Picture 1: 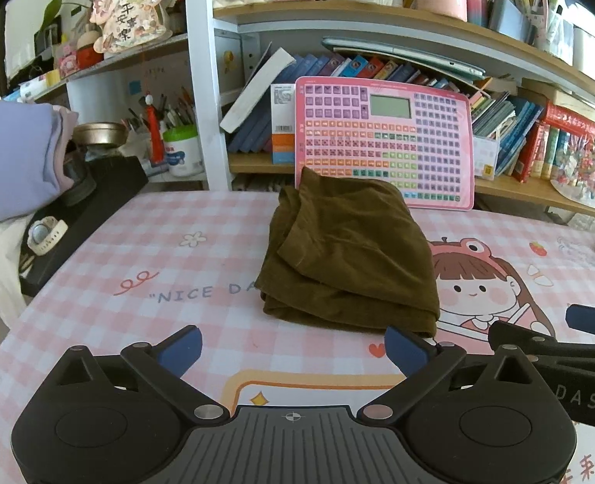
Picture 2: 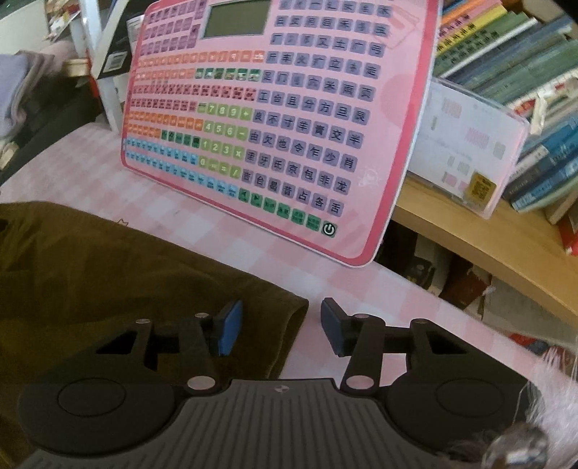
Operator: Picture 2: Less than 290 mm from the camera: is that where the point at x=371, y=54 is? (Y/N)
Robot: Y
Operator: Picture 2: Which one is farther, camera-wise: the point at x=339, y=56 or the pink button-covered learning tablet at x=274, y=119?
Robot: pink button-covered learning tablet at x=274, y=119
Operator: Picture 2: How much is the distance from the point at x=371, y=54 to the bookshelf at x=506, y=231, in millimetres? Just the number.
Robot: 160
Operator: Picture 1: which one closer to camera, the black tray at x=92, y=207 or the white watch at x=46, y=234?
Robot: white watch
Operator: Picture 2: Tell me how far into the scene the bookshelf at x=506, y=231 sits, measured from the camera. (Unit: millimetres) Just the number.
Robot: 152
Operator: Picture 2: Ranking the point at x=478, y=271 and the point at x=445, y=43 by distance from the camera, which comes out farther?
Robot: point at x=478, y=271
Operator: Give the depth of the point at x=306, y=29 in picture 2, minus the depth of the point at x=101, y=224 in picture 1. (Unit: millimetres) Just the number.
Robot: -290
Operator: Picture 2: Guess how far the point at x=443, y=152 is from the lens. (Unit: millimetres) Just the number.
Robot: 158
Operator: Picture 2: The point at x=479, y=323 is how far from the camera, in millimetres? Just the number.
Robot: 148
